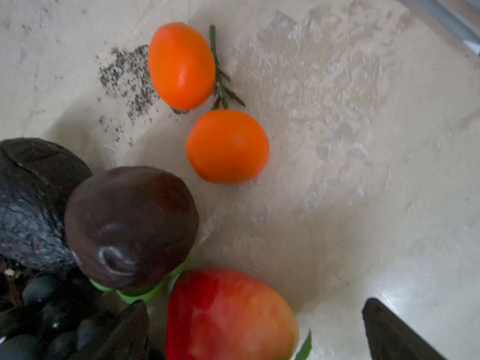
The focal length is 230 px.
<question>Someone sees this photo directly on a screen. Which half, right or left, should they look at to find the dark avocado at (21, 178)?</question>
<answer>left</answer>
<question>If a perception system reported the dark avocado at (21, 178)'s side relative to the gripper in the camera view with left and right swapped by a bug, which side would it report, left or right?</question>
<answer>right</answer>
